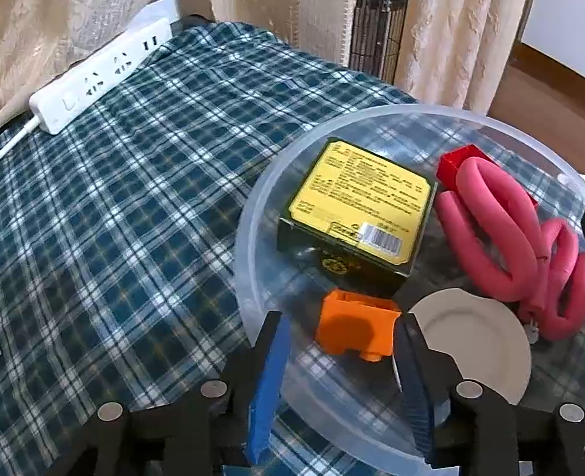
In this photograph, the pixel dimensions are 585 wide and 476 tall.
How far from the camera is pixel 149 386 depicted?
0.516 feet

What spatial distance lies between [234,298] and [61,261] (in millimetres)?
129

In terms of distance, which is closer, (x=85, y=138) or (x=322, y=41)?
(x=85, y=138)

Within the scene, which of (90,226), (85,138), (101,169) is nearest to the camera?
(90,226)

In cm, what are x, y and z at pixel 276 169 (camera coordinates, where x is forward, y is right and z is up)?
(19.0, -0.9, 3.7)

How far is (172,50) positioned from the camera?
355 millimetres

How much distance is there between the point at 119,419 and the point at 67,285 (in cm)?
16.3

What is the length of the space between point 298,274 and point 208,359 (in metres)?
0.065

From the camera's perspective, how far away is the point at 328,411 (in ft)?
0.384

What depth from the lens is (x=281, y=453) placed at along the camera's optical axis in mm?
137

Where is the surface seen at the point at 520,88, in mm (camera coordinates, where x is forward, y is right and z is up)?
(1639, 1329, 894)

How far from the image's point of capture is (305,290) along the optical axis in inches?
7.21

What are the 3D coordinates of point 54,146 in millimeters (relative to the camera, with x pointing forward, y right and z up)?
(278, -234, 85)

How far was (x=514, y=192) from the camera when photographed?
16.2cm

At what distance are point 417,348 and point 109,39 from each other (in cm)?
39.3

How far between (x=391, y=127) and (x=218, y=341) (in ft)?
0.638

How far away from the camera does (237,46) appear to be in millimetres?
354

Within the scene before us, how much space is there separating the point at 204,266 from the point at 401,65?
780 millimetres

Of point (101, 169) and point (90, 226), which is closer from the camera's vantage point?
point (90, 226)

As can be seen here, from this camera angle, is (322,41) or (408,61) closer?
(322,41)

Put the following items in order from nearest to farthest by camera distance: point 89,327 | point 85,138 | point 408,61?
1. point 89,327
2. point 85,138
3. point 408,61

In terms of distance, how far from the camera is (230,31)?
36.8 cm

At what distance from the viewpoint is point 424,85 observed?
996 millimetres
